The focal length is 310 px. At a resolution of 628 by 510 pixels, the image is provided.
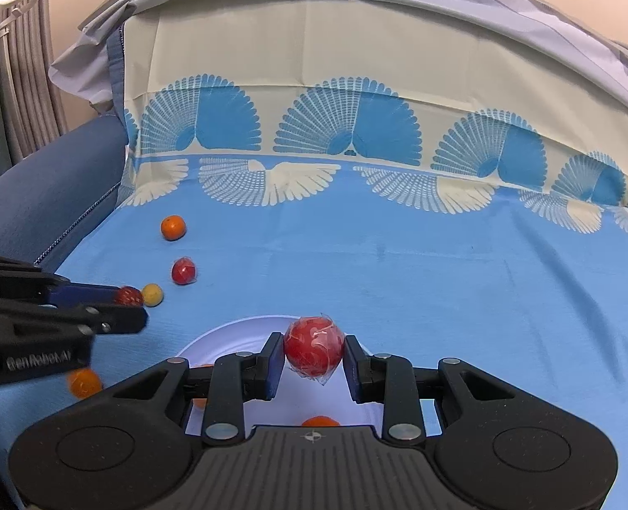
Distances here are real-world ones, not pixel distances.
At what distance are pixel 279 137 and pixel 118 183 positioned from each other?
1.124ft

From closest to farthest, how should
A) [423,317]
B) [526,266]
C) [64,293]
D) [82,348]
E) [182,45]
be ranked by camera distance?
[82,348] → [64,293] → [423,317] → [526,266] → [182,45]

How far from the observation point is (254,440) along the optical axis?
52 millimetres

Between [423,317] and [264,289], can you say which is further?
[264,289]

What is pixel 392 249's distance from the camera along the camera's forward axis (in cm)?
39.8

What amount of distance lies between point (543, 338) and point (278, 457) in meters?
0.350

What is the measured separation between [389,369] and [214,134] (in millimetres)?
589

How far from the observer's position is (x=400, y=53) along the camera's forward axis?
46.9 cm

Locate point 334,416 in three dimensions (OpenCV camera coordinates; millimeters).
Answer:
(17, 130, 227)

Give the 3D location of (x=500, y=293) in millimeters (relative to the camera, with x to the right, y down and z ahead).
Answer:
(227, 45, 330)

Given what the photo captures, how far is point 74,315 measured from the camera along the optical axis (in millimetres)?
114

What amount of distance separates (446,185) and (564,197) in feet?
1.042

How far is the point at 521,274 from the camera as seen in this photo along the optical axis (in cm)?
35.2

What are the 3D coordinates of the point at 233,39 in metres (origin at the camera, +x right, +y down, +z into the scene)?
(-0.151, -0.411, 0.474)

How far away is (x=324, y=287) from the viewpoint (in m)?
0.351

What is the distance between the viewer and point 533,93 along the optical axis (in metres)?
0.453

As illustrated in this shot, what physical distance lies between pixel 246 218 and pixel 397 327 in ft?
0.918

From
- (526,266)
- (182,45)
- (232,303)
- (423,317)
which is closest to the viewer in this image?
(423,317)

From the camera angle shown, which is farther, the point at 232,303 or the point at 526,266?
the point at 526,266

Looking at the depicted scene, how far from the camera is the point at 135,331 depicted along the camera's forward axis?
164 millimetres

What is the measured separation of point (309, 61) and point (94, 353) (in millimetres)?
563

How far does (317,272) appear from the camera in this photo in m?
0.371
